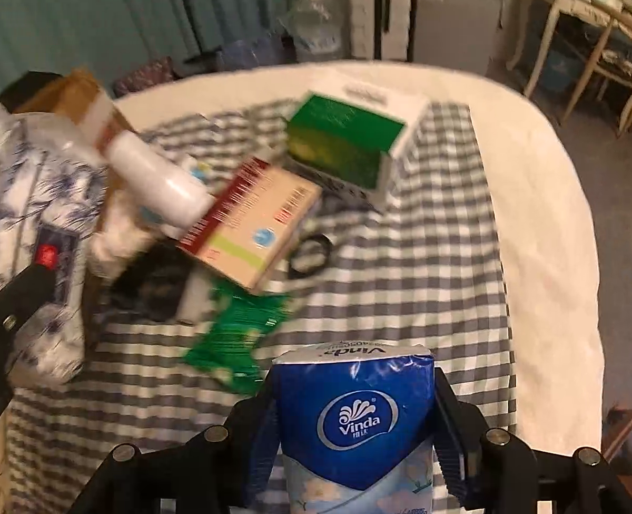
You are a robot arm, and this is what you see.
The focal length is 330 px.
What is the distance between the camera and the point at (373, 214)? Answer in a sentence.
Judging by eye, the point at (373, 214) is 27.4 cm from the camera.
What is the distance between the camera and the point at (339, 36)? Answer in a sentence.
Judging by eye, the point at (339, 36) is 136.2 cm from the camera.
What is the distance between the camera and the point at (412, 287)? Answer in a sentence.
Judging by eye, the point at (412, 287) is 23.7 cm from the camera.
